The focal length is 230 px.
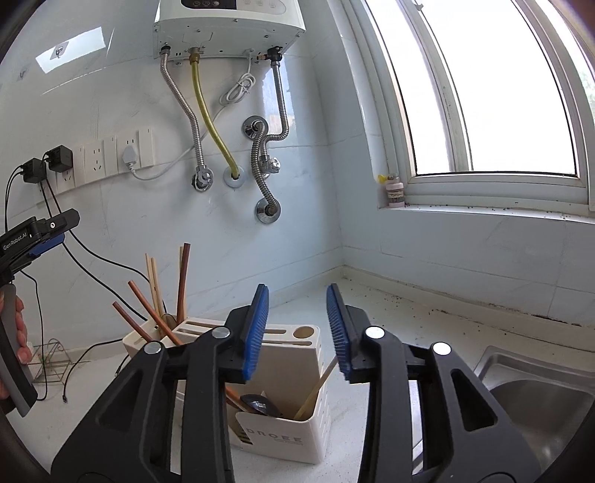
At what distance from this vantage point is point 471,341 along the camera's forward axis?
285mm

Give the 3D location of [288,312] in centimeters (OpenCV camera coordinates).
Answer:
(-1.8, 19.1, 54.0)

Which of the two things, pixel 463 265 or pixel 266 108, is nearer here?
pixel 463 265

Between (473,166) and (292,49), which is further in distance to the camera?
(292,49)

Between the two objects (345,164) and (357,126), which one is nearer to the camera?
(357,126)

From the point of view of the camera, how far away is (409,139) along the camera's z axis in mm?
486

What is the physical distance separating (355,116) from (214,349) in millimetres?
582

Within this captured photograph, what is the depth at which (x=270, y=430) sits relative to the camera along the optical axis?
5.75 inches

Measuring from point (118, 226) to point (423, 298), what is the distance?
69.4cm

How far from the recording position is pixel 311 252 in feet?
2.066

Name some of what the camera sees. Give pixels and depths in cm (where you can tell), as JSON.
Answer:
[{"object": "steel sink", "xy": [539, 401]}, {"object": "wire rack", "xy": [48, 362]}, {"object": "water heater", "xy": [228, 27]}, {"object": "cream utensil holder", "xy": [293, 435]}, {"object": "black spoon", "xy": [260, 404], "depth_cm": 14.6}]

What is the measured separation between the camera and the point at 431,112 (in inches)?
16.70

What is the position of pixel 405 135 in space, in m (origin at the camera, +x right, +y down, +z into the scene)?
(0.270, -0.246, 0.482)

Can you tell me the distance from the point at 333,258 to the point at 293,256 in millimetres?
137

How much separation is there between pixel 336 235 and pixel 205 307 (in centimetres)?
41.5

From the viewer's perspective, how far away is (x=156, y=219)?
425mm

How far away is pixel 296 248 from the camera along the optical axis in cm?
60.6

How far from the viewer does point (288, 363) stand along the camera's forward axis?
0.174 meters
